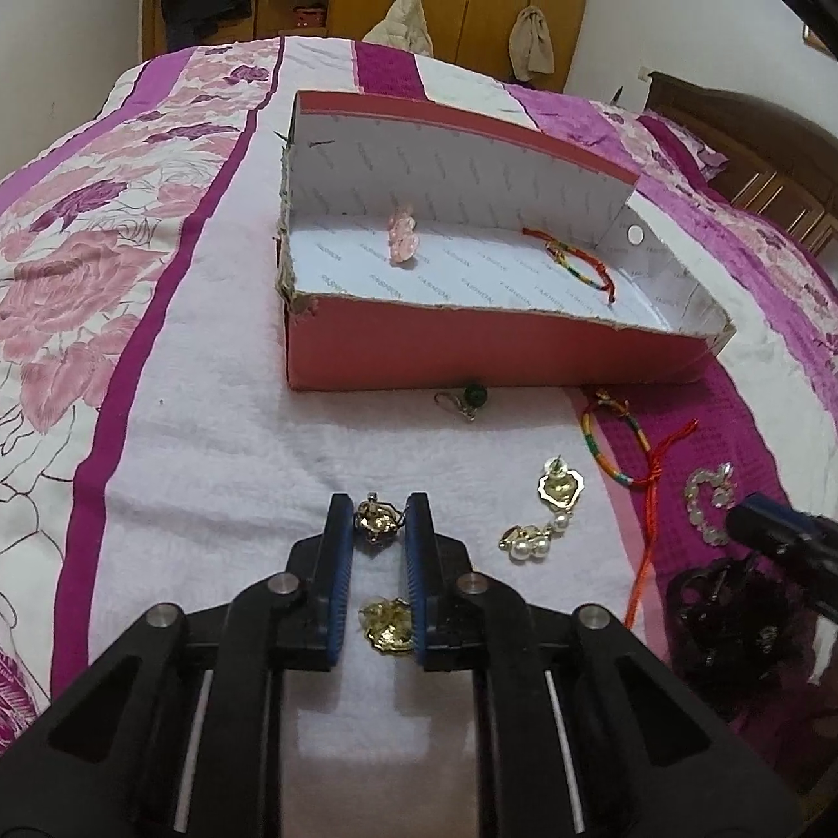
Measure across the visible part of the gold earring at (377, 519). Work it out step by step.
Real size ≈ 1.3 cm
Endpoints: (365, 536), (389, 503)
Size in the image = √((389 − 365)² + (536 − 503)²) = 41 px
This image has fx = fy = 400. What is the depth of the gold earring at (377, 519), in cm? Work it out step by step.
Distance from the camera = focal length × real size ÷ size in the image = 400 × 1.3 ÷ 41 = 12.7 cm
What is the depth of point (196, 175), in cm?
25.8
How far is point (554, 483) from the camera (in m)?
0.142
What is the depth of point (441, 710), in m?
0.091
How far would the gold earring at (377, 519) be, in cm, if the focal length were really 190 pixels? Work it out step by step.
Distance from the camera = focal length × real size ÷ size in the image = 190 × 1.3 ÷ 41 = 6.0 cm
